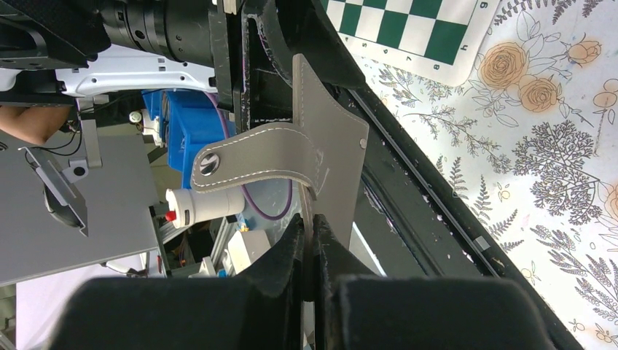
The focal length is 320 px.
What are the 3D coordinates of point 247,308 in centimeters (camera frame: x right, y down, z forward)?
(-0.7, 1.3, 3.2)

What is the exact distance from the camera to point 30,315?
2182 mm

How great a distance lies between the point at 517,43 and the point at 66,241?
8.429 feet

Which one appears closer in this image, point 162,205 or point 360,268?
point 360,268

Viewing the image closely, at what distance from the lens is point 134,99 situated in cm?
125.1

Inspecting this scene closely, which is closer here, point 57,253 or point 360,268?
point 360,268

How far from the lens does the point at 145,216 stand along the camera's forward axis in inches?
90.81

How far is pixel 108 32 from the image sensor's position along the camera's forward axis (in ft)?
0.634

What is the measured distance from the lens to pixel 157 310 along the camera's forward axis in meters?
0.032

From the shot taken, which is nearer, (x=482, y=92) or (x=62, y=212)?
(x=482, y=92)

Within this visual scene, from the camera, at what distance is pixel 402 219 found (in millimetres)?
390

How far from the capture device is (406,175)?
1.244 feet

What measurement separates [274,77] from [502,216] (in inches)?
9.76

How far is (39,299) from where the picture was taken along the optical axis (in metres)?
2.242

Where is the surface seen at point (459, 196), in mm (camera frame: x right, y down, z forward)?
(154, 19, 328)

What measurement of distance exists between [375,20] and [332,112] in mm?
274

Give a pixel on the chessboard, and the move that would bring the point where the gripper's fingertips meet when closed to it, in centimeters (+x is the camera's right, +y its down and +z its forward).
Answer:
(409, 25), offset (10.9, -18.8, 19.8)

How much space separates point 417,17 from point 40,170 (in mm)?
666
